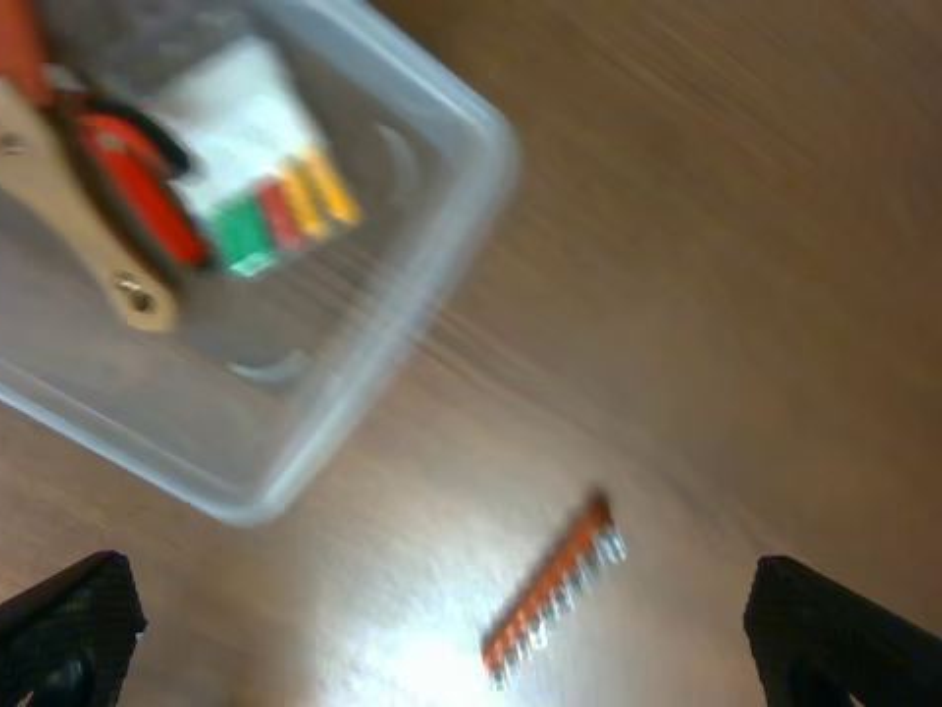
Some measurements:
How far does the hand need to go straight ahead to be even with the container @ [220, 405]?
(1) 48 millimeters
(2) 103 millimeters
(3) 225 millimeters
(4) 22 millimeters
(3) 225 millimeters
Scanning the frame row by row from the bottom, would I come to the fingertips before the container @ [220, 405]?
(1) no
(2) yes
(2) yes
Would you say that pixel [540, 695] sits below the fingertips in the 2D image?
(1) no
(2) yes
(2) yes
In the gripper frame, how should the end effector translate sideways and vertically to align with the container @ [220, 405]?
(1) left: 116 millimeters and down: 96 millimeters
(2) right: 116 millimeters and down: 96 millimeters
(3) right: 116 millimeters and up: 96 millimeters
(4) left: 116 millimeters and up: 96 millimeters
(1) left: 116 millimeters and down: 96 millimeters
